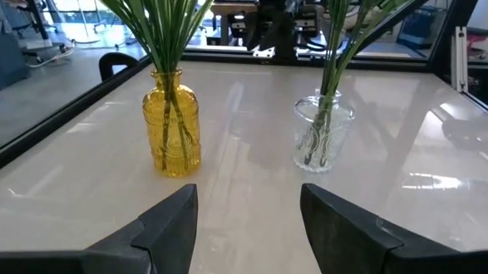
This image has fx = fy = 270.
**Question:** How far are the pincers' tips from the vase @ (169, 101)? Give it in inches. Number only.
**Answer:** 8.5

